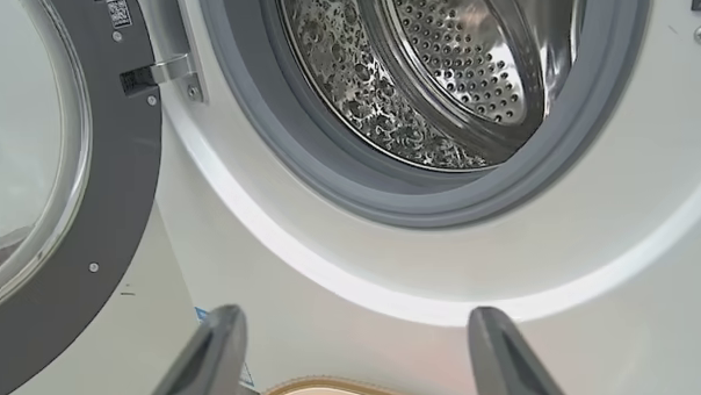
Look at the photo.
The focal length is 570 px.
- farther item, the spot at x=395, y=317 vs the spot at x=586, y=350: the spot at x=395, y=317
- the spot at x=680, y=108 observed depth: 30.7 centimeters
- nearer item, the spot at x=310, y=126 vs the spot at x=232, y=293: the spot at x=310, y=126
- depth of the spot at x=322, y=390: 52.3 centimeters
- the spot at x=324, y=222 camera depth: 50.2 centimeters
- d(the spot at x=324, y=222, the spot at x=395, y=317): 10.3 centimeters
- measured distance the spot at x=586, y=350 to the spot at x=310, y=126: 28.1 centimeters
